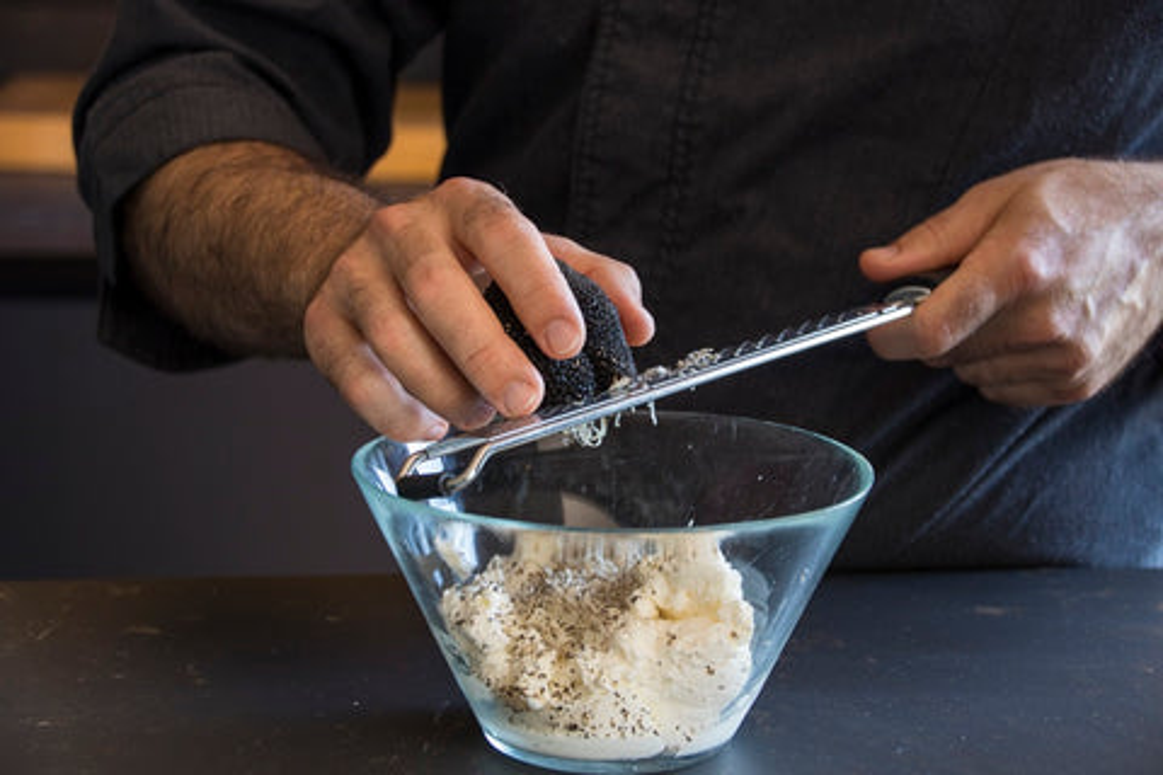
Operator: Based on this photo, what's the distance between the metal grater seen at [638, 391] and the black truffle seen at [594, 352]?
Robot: Somewhere around 0.037 metres.
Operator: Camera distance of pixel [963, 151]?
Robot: Around 1.127 metres.
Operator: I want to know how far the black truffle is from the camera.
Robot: Roughly 0.903 metres from the viewpoint.
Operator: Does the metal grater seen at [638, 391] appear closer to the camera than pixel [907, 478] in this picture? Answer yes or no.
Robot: Yes.
